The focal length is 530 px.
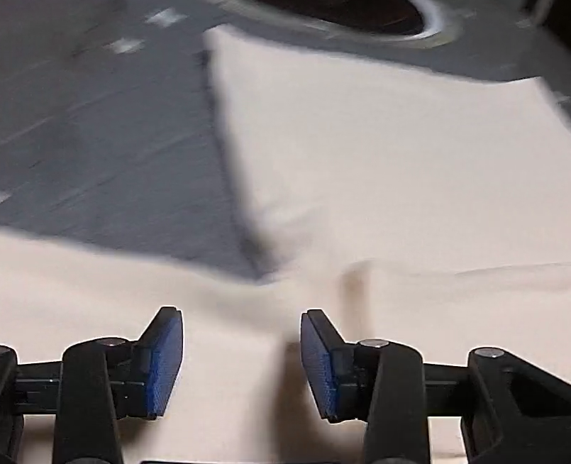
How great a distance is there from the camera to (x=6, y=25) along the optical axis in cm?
31.2

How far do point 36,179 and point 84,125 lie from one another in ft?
0.154

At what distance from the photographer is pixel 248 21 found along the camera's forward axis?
0.391 meters

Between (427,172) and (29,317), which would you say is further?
(427,172)

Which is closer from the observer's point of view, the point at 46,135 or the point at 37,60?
the point at 46,135

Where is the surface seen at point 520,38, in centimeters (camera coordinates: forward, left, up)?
(55.9, -28.8, 22.5)

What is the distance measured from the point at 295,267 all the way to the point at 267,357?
4.5 cm

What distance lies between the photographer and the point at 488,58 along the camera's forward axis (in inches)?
18.44

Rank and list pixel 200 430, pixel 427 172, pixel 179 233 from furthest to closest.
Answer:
1. pixel 427 172
2. pixel 179 233
3. pixel 200 430

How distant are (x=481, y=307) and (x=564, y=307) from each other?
54 mm

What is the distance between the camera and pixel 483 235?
259 millimetres

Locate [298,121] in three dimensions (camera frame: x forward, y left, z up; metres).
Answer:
(0.288, -0.008, 0.061)

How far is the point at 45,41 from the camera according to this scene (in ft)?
1.002

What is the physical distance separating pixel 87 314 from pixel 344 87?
227 mm

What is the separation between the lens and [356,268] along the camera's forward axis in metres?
0.221

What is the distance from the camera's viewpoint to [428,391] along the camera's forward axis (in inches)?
4.05

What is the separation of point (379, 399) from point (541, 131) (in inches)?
13.58

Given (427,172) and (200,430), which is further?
(427,172)

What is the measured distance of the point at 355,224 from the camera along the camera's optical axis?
9.47 inches

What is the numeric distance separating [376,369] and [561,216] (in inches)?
9.47

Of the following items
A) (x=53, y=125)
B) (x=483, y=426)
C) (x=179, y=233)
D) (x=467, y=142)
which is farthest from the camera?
(x=467, y=142)

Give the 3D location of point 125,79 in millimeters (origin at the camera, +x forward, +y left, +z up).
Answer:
(292, 94, 90)

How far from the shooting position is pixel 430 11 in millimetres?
531
